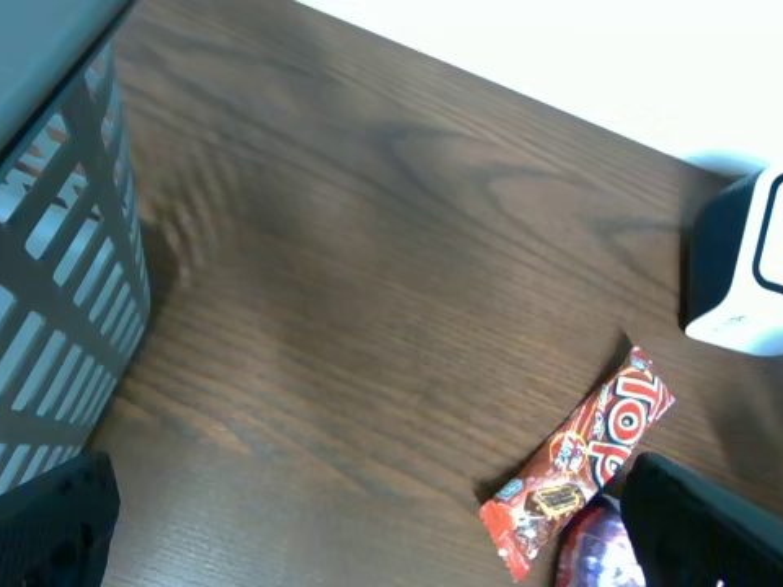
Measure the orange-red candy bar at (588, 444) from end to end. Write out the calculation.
Actual size ≈ 16.1 cm
Edge pixels: (498, 548), (651, 372)
Size in the image = √((651 - 498)² + (548 - 372)²) = 233 px
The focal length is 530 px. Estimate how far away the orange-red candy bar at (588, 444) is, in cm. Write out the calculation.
Distance from the camera = focal length × actual size / size in the image = 530 × 16.1 / 233 = 36.6 cm
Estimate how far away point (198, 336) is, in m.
0.34
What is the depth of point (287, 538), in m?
0.31
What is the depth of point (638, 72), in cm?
40.7
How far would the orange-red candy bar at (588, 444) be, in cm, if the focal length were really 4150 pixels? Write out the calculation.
Distance from the camera = focal length × actual size / size in the image = 4150 × 16.1 / 233 = 286.8 cm
